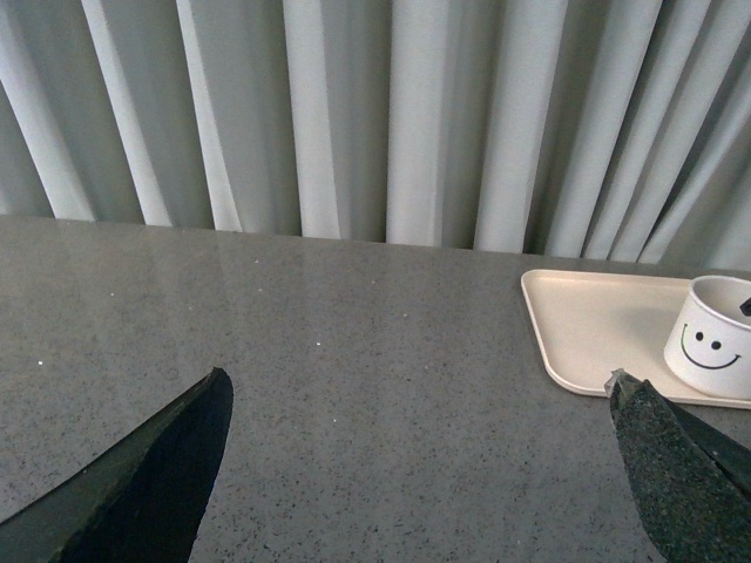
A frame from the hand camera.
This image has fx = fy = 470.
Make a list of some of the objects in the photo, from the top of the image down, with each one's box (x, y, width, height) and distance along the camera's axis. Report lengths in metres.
- beige tray: [521, 270, 230, 139]; 0.521 m
- white smiley mug: [664, 276, 87, 123]; 0.413 m

